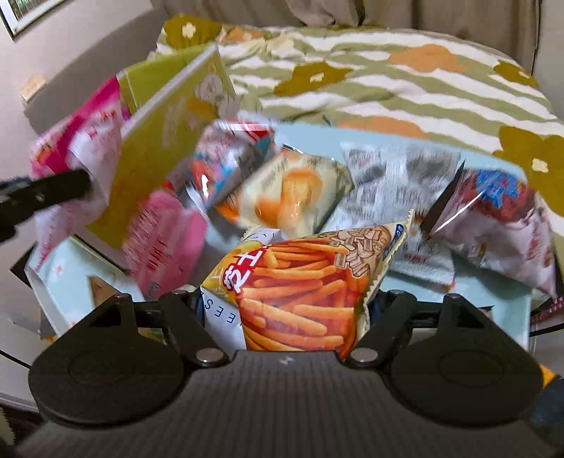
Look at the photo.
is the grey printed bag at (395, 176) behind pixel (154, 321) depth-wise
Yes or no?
Yes
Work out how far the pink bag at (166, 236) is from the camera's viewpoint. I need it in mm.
207 millimeters
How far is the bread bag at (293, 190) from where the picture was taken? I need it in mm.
212 millimeters
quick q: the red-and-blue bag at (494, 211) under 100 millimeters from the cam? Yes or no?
No
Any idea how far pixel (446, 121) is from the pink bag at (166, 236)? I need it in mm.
636 millimeters
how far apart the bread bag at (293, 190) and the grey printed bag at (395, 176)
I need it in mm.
82 millimeters
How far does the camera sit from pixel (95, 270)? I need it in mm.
300 millimeters
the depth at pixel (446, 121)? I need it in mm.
522 millimeters
